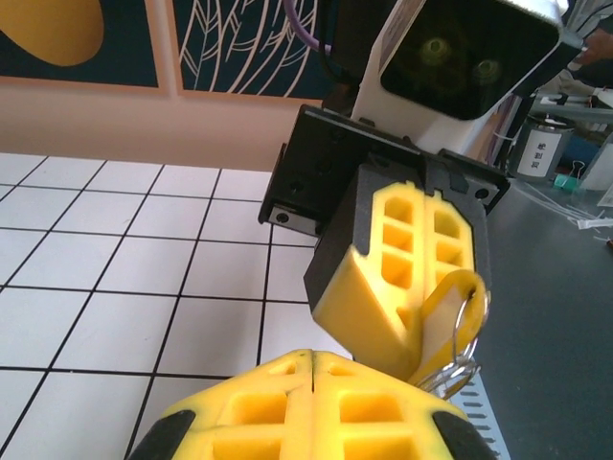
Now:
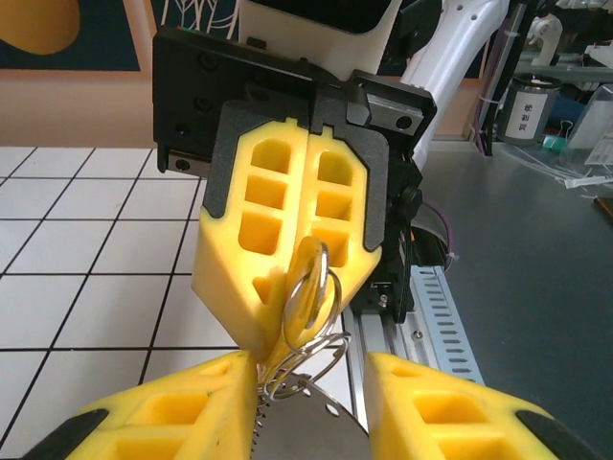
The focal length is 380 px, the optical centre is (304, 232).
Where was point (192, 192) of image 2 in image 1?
[203, 211]
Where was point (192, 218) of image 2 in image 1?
[202, 239]
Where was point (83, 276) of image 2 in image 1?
[87, 293]
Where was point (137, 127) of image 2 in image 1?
[148, 142]
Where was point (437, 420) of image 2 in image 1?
on the gripper
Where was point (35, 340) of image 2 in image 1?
[33, 359]
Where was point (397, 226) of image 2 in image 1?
hidden
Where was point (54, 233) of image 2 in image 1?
[59, 246]
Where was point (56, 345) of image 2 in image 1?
[55, 365]
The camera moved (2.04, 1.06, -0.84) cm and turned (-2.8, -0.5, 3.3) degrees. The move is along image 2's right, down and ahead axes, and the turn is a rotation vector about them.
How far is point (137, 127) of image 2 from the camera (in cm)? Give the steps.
Match in image 1: (148, 142)
Lens distortion: small
Without the rotation = (148, 142) rotated by (2.8, 0.5, -3.3) degrees = (144, 132)
Parallax in x = 144 - 137 = 7 px, too small to triangulate
Estimated depth ≈ 70.1 cm
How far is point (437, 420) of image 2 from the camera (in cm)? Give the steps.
Match in image 1: it moves with the camera, so can't triangulate
Estimated depth ≈ 7.4 cm
